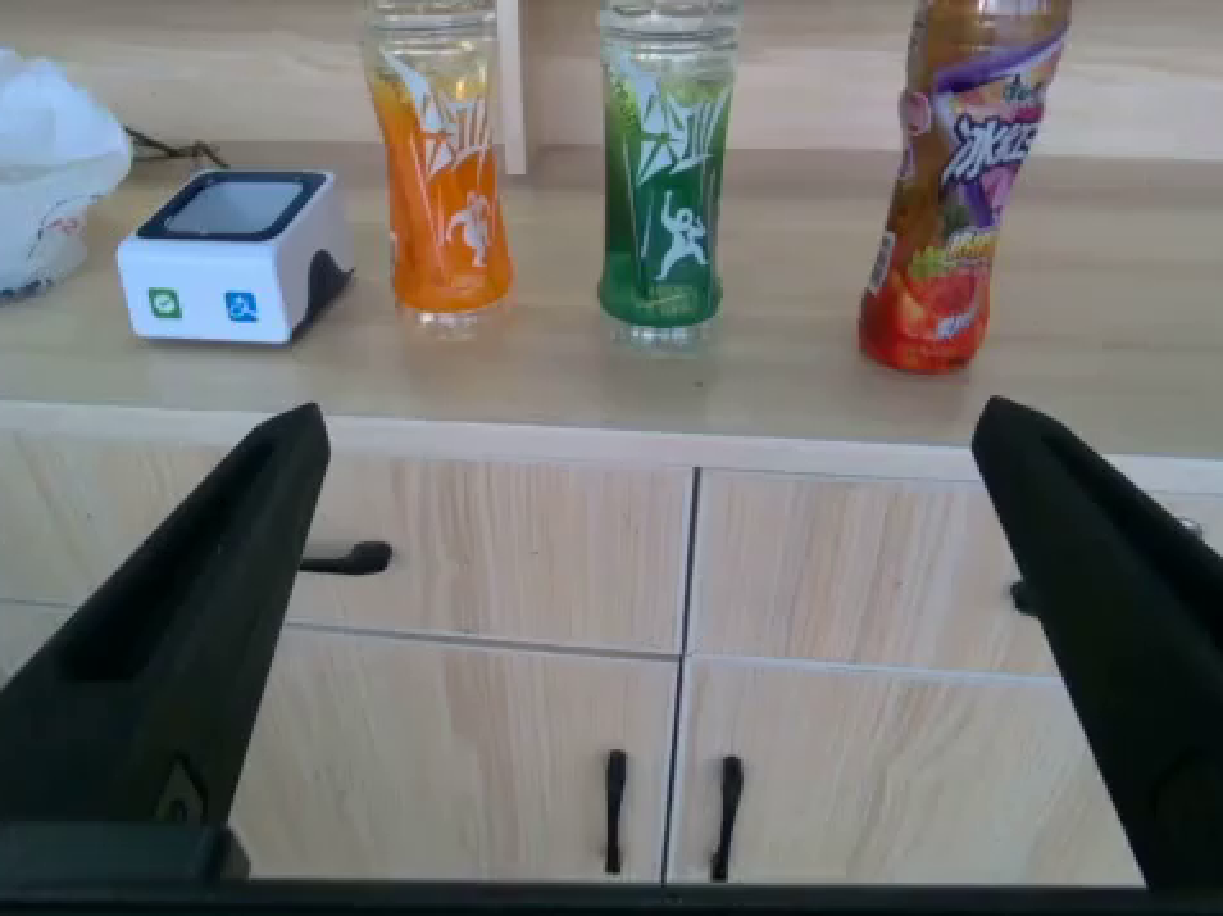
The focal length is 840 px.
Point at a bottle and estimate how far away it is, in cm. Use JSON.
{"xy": [432, 37], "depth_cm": 38.6}
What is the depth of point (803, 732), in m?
0.55
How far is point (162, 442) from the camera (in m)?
0.43
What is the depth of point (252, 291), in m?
0.45
